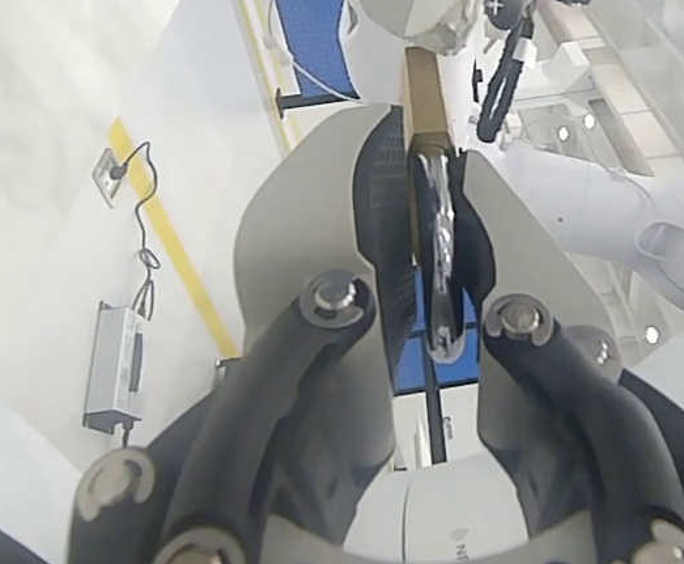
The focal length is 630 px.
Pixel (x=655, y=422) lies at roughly 7.6 centimetres from the camera.
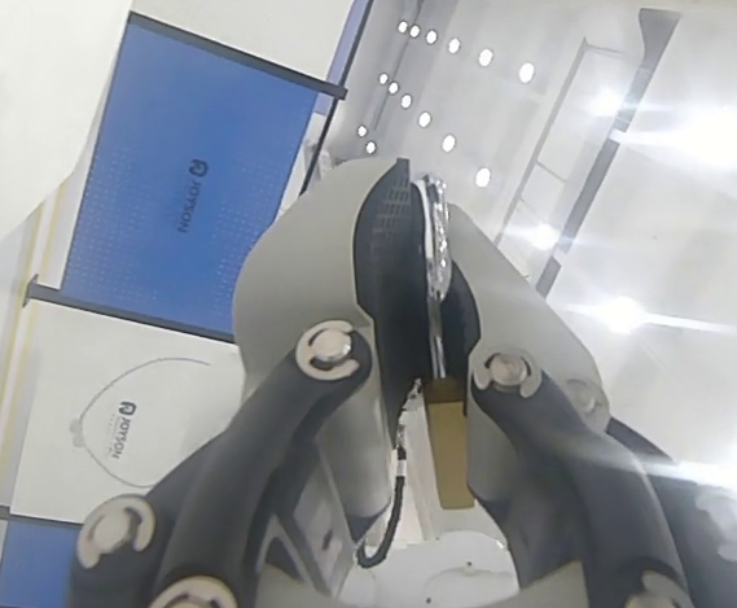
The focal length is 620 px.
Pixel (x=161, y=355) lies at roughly 387.7 centimetres from the camera.
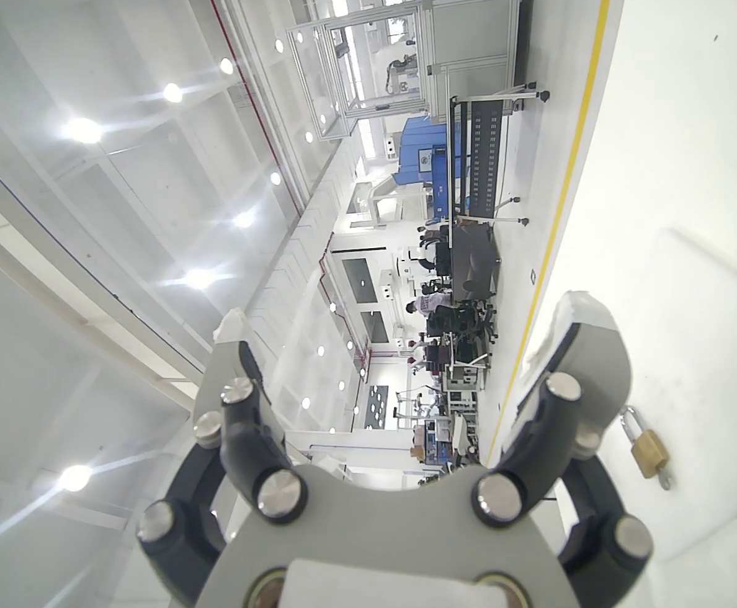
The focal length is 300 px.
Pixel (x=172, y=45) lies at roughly 299.1 centimetres from the camera.
